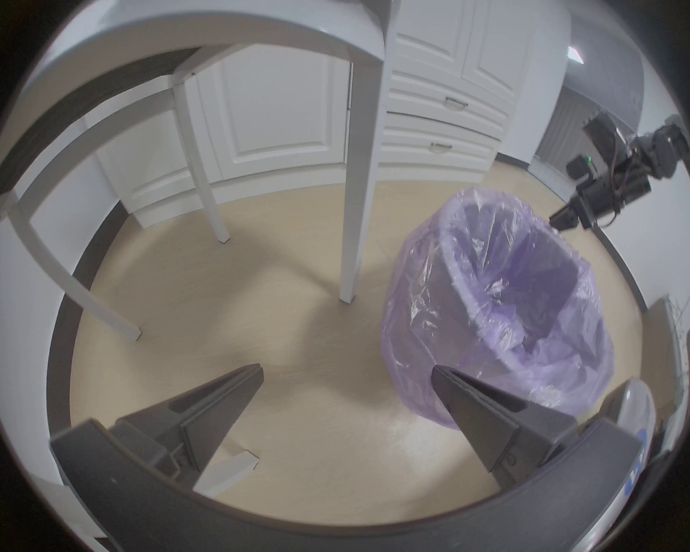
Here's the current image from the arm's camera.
Tell me the distance between the camera and the spot at (304, 398). Measure in inches.
Answer: 10.0
How much extra depth does the spot at (324, 226) have over the spot at (235, 295) in inches?
Answer: 5.5
Estimate, in the real 3D scene, the distance from the spot at (274, 211) to the spot at (235, 295). Measure in inches.
Answer: 11.6
distance from camera to the spot at (274, 211) in inches?
Answer: 20.8
Please report the distance between the lens and the spot at (280, 334). Measure in inches.
Answer: 12.4
Taking depth into account, what's the distance between the spot at (280, 334) and the spot at (475, 402) in inches?
Answer: 12.3
